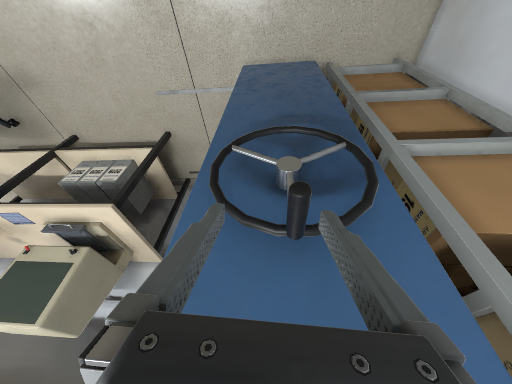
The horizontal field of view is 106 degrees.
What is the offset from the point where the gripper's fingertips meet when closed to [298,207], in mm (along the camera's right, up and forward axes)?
(35, 3, 53)

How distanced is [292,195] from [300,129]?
310mm

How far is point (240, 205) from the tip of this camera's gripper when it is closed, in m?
0.22

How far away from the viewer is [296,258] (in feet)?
0.97

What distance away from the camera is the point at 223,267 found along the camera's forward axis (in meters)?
0.29

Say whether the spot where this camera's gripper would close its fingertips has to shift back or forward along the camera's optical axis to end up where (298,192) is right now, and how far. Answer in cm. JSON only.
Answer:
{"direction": "forward", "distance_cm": 4.3}

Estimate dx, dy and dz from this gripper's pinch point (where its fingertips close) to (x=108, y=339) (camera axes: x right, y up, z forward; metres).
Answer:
(-0.057, -0.023, -0.110)

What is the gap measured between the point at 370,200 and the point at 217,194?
24.5 cm

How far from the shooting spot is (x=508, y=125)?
0.56 meters

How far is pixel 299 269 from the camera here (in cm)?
28.5

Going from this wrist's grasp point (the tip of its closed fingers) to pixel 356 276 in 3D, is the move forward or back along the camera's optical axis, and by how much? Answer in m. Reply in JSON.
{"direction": "back", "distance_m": 0.071}

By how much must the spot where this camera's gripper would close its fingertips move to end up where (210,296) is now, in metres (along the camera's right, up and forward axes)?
(-0.076, -0.124, 0.102)

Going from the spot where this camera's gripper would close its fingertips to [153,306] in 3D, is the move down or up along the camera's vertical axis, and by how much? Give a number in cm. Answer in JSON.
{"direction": "down", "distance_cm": 2.0}

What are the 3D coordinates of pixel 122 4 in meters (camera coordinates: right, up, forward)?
(-0.695, 0.975, 1.007)

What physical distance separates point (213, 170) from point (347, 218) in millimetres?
249

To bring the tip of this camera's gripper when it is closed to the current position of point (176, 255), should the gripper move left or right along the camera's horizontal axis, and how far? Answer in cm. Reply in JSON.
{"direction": "left", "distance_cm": 5.3}

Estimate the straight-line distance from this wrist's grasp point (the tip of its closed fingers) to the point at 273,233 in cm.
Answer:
11.7

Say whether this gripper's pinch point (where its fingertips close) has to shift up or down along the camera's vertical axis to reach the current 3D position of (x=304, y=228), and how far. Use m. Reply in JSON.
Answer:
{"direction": "down", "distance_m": 0.028}

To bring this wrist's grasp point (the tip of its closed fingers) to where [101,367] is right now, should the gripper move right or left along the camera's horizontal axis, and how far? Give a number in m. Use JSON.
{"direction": "left", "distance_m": 0.055}

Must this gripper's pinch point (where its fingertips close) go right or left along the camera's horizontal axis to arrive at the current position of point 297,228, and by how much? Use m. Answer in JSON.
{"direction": "right", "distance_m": 0.040}
